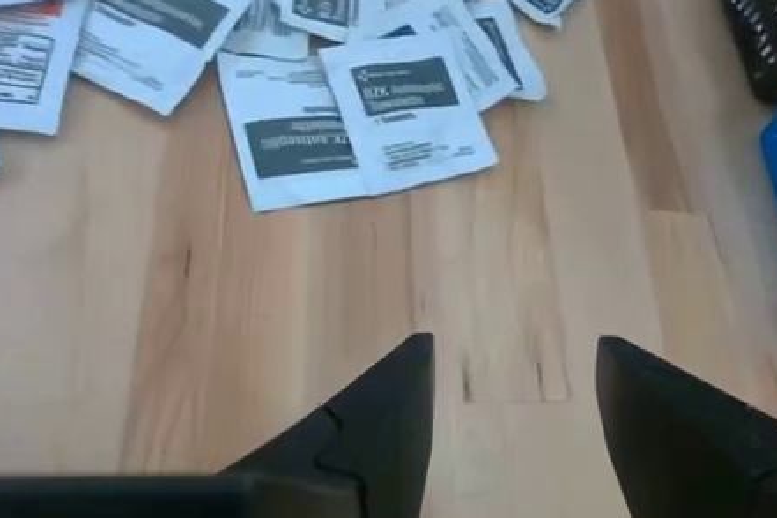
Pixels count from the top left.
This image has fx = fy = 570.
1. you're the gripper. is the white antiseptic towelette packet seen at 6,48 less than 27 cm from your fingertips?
Yes
